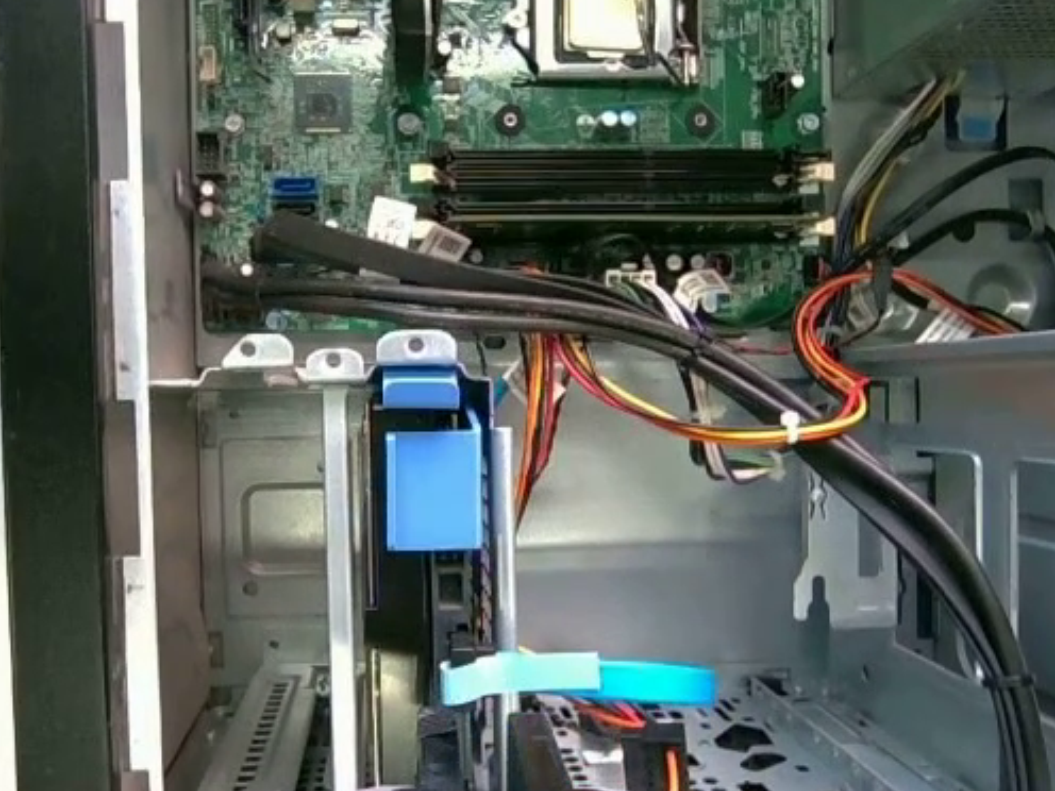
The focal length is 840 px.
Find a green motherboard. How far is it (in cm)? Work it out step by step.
Location: (309, 103)
Edges: (196, 78), (819, 78)
Size in the image = 819 - 196 = 623 px
Physical size ≈ 24.2 cm
Distance = focal length · physical size / size in the image = 840 · 24.2 / 623 = 32.6 cm
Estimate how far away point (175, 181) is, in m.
0.29
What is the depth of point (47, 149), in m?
0.16
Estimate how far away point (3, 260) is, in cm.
16.1
